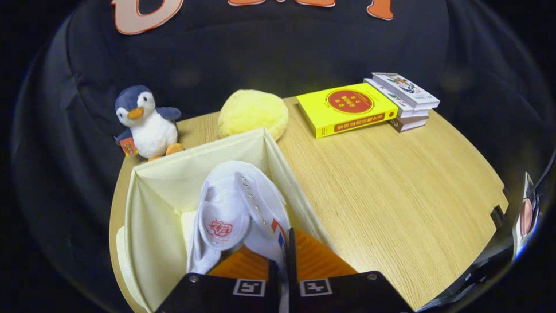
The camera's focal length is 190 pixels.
Query: how far away is the round yellow cushion near (253,114) from the camera in this shot
Report lengths in metres.
Result: 0.375 m
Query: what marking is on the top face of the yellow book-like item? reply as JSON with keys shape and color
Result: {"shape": "oval", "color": "red"}
Query: Depth reading at the plush penguin near (148,122)? Report lengths in metres.
Result: 0.379 m
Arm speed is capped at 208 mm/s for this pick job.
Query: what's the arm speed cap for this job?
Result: 208 mm/s
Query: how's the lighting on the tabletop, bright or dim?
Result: bright
Query: Please determine how far apart the round yellow cushion near (253,114) and the point at (429,239) are. Report lengths in metres.
Result: 0.464 m
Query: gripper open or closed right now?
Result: mostly closed
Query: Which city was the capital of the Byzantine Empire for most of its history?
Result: Constantinople was the Byzantine capital for most of the empire's history.
